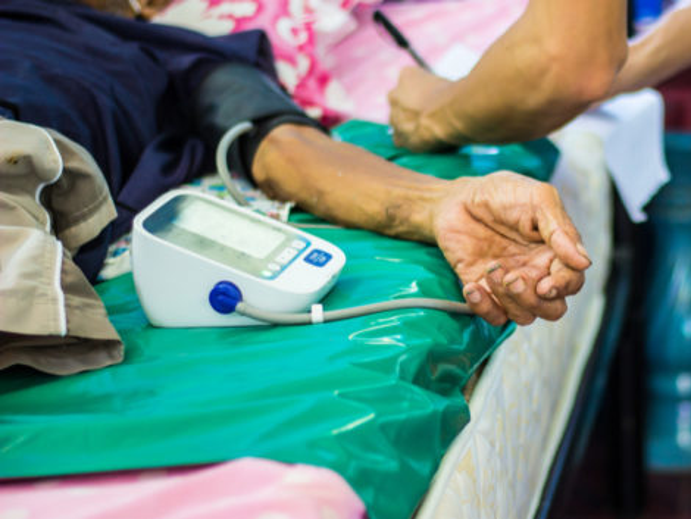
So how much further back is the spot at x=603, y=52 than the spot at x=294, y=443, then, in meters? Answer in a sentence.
The offset in depth of the spot at x=603, y=52 relative to the spot at x=294, y=443 is 0.249m.
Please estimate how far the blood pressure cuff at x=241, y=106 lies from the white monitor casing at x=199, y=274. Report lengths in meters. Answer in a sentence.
As the crow flies, the blood pressure cuff at x=241, y=106 to the white monitor casing at x=199, y=274 is 0.388m.
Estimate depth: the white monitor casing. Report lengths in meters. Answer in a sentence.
The white monitor casing sits 1.144m from the camera.
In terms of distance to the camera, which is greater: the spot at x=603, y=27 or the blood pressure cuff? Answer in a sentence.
Of the pair the spot at x=603, y=27 and the blood pressure cuff, the one farther out is the blood pressure cuff.
